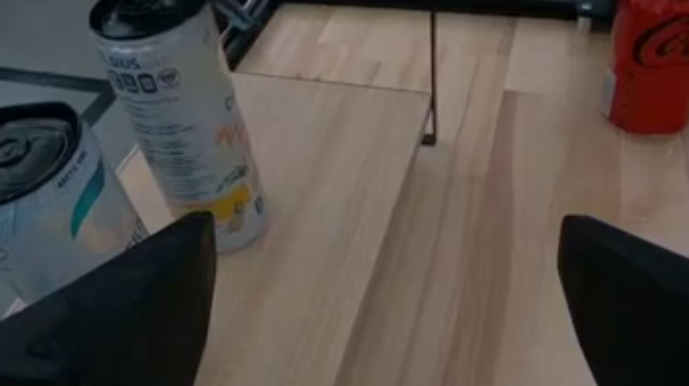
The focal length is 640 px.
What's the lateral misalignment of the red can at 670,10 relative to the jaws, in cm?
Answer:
right by 19.5 centimetres
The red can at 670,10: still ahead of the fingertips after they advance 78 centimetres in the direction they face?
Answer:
no
